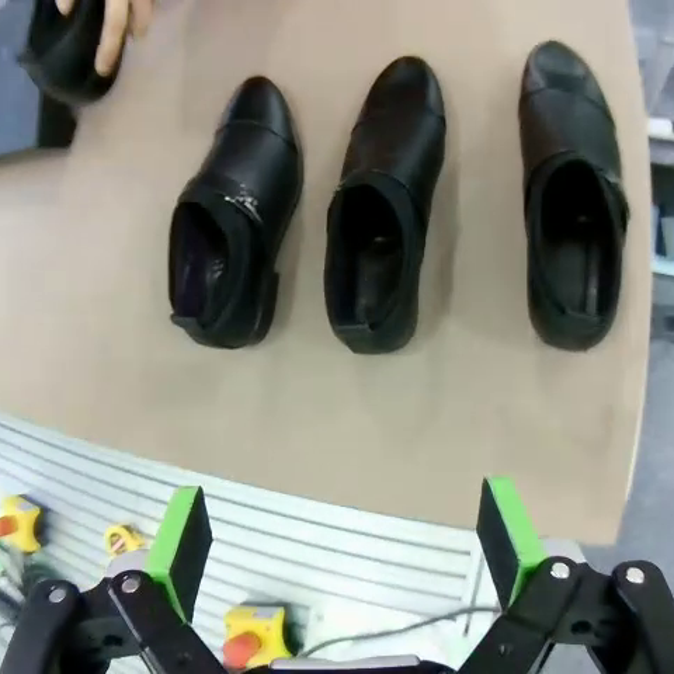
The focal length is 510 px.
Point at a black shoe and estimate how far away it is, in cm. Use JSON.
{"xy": [365, 245], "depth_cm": 41.8}
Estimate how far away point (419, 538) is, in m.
0.56
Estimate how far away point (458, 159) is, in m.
0.43
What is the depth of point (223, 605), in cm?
64.8
